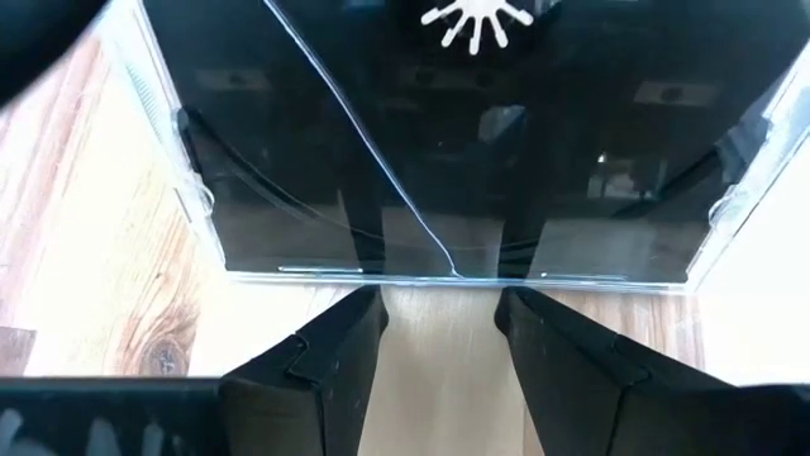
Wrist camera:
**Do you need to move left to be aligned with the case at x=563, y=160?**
nope

